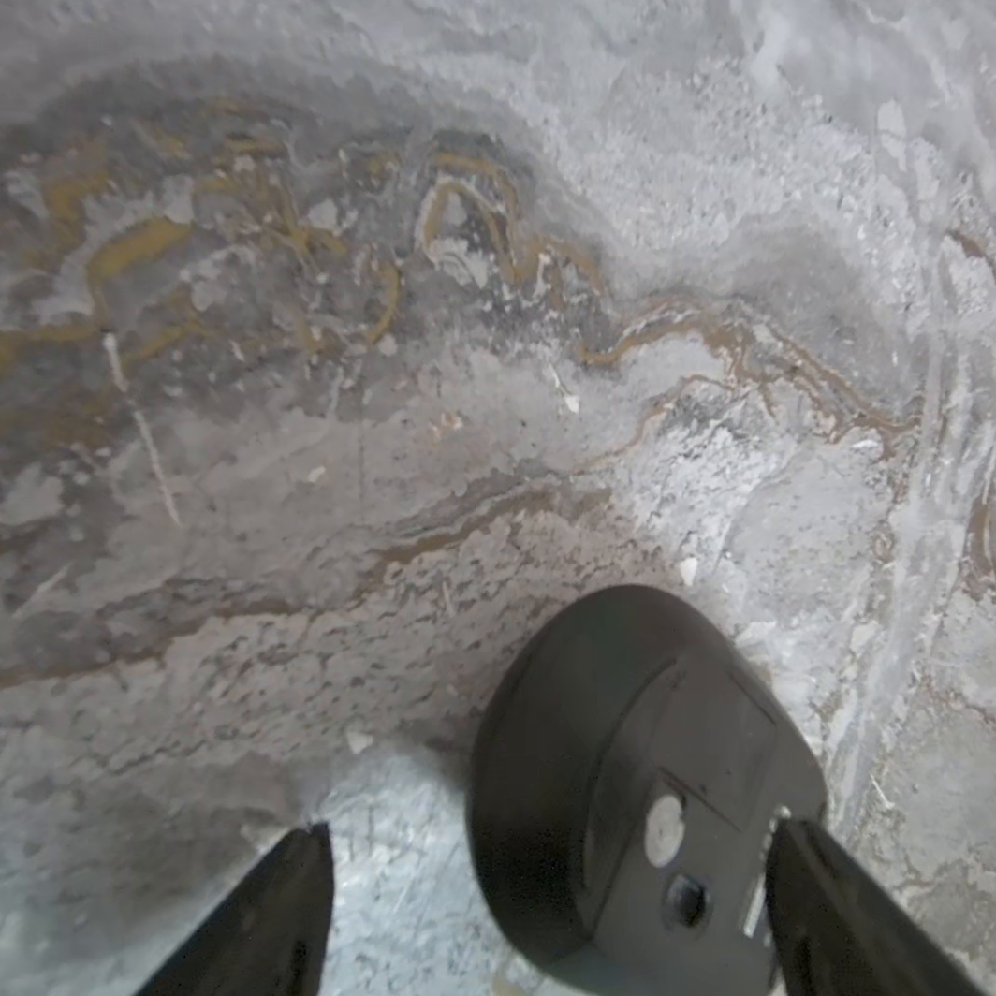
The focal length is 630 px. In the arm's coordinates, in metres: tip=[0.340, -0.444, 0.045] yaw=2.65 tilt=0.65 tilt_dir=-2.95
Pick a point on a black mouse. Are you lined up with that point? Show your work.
Black mouse: pixel (640, 791)
Spot straight below the gripper: (552, 846)
Offset right in the image ≈ 0.014 m
Offset up in the image ≈ 0.005 m
Image right, in the arm's axes = (cos(yaw), sin(yaw)) = (cos(2.65), sin(2.65)) = (-0.882, 0.472)
Image up, in the arm's axes = (-sin(yaw), cos(yaw)) = (-0.472, -0.882)
Move = offset right × image right + offset up × image up = 0.014 × (-0.882, 0.472) + 0.005 × (-0.472, -0.882) = (-0.015, 0.002) m
New position = tip + move = (0.340, -0.444) + (-0.015, 0.002) = (0.325, -0.442) m
Distance to move = √((-0.015)² + 0.002²) = 0.015 m
Lined up (within 0.02 m)? 0.015 < 0.02, so yes
